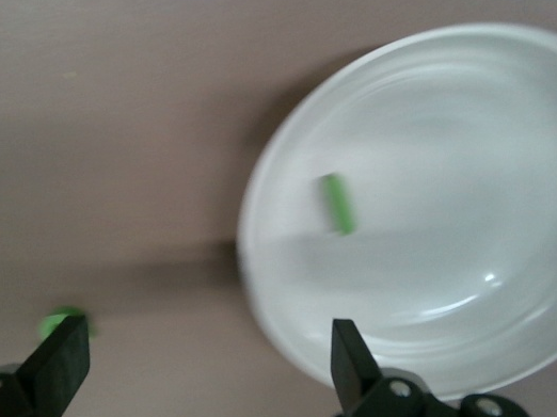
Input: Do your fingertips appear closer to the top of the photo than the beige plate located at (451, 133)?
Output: no
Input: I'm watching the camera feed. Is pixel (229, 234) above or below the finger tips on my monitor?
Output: above
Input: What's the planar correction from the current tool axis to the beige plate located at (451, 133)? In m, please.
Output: 0.116 meters right, then 0.076 meters up
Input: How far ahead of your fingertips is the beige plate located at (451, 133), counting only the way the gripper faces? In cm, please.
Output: 4.8 centimeters
